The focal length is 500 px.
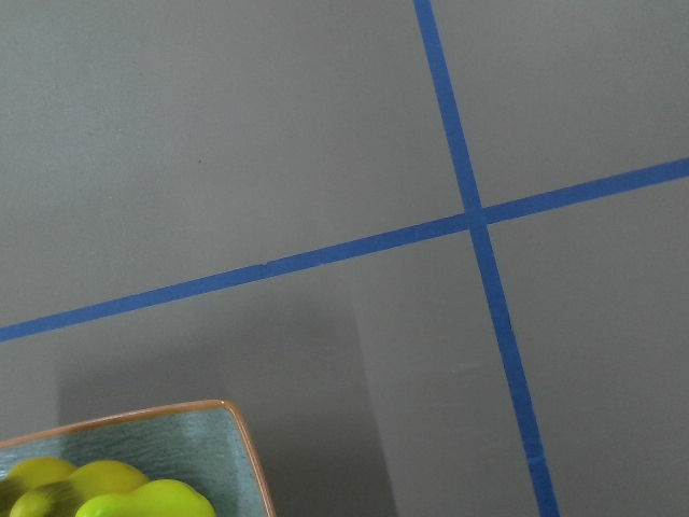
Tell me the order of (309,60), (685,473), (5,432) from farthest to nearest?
(5,432), (309,60), (685,473)

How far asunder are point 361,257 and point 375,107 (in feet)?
0.313

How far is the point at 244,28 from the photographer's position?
1.110 feet

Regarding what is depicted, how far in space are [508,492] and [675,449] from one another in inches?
3.55

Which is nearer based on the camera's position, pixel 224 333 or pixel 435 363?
pixel 435 363

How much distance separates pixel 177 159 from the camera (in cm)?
34.2

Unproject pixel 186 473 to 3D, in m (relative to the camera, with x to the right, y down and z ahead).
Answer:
(-0.085, 0.115, 0.271)

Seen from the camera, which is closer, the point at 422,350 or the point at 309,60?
the point at 422,350

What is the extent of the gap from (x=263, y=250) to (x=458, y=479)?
0.180 metres

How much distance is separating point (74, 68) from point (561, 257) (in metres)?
0.360

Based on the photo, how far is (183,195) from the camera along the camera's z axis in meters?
0.338

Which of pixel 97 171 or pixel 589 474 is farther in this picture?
pixel 97 171

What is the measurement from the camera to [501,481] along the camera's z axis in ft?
0.919

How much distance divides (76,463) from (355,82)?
0.278m

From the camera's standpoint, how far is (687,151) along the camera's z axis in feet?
0.897

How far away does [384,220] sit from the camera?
307 mm

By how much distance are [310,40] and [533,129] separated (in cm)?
15.3

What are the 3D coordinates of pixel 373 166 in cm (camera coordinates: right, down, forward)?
(1.8, -5.9, 31.1)

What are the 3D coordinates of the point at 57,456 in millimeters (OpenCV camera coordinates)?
(-161, 110, 279)

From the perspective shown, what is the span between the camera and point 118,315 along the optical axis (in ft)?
1.122

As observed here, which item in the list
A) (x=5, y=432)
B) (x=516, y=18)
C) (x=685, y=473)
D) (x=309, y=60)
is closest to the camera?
(x=685, y=473)

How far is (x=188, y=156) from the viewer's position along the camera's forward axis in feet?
1.115

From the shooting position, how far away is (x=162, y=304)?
1.101 feet
